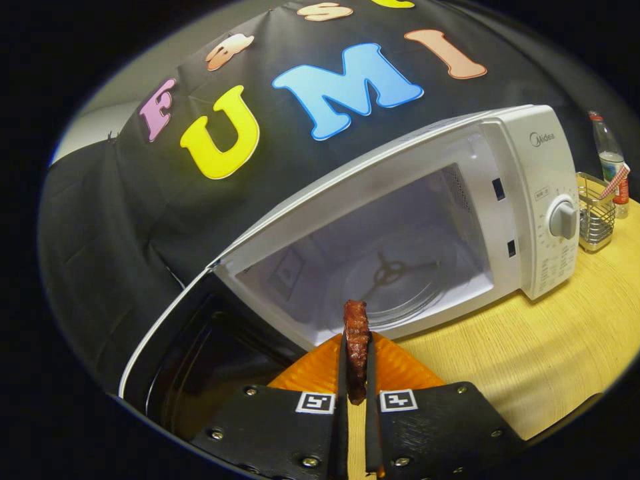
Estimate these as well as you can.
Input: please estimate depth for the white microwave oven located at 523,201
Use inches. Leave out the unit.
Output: 4.3
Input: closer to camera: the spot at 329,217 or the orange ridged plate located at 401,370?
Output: orange ridged plate located at 401,370
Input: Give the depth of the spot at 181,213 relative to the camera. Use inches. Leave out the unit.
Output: 26.8
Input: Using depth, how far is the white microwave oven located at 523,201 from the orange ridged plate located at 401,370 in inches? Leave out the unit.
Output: 6.4
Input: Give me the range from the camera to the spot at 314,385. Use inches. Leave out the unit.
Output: 3.0
